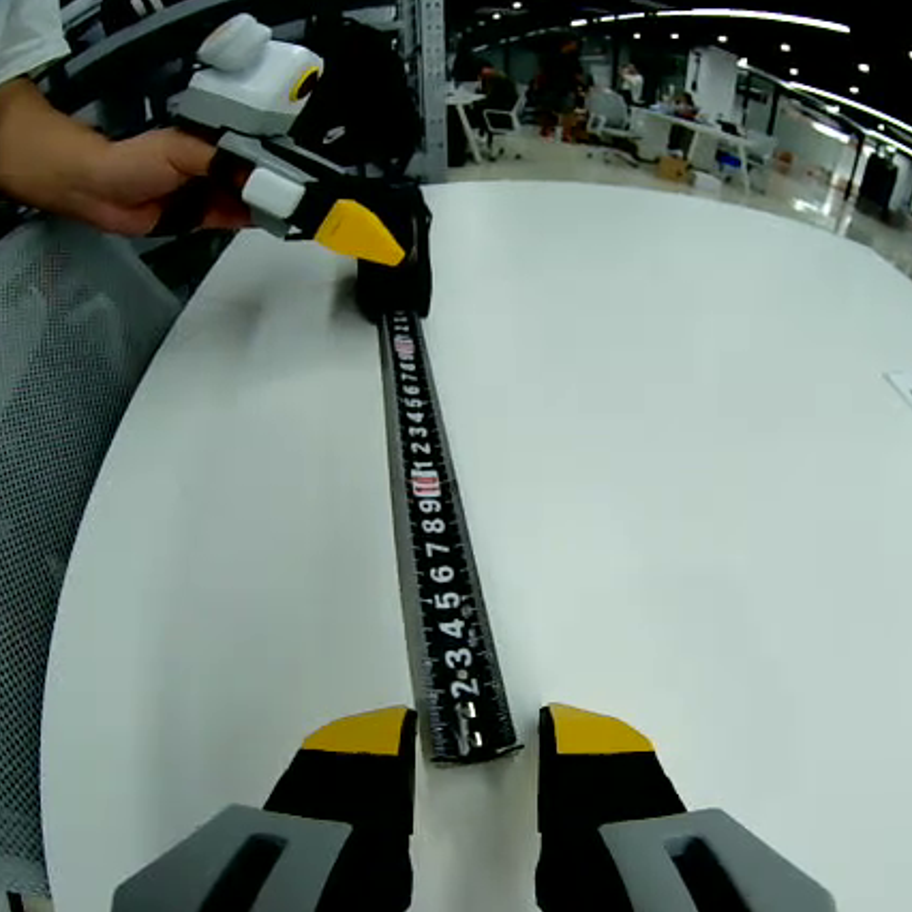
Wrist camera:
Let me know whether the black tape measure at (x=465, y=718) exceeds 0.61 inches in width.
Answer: Yes.
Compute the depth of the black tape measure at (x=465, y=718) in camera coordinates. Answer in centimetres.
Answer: About 12.0 centimetres from the camera.
